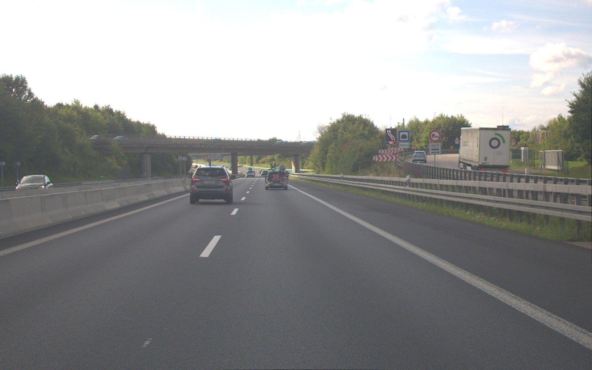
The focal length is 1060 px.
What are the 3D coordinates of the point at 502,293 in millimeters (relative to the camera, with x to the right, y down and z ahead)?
(2614, 1394, 13256)

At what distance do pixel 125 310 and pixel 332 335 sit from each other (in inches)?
102

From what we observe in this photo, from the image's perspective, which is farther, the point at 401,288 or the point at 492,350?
the point at 401,288

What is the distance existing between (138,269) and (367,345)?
24.2 feet

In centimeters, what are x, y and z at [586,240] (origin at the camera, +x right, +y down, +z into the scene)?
(640, 128, 2314)

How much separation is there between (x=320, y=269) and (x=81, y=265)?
12.5ft

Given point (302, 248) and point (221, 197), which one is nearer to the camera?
point (302, 248)

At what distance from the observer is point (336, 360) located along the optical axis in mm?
8568

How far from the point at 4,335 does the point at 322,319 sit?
3201 millimetres

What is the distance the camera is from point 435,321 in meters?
10.6

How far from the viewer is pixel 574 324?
10.5 m

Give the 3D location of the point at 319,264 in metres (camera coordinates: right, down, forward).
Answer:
(0.42, 1.33, 17.11)

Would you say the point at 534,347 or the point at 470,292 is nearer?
the point at 534,347

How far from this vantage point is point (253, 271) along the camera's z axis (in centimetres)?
1575

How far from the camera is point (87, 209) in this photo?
108 ft

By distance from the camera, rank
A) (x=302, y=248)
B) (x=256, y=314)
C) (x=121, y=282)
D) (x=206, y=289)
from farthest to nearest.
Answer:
(x=302, y=248), (x=121, y=282), (x=206, y=289), (x=256, y=314)

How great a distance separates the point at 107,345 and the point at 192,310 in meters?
2.18

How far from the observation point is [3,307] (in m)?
11.5

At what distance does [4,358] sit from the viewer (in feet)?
28.0

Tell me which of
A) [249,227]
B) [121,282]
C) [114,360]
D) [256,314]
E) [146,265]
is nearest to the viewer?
[114,360]

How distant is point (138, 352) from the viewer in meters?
8.79

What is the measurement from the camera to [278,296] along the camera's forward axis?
1280 centimetres

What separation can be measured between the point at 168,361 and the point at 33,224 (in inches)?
682
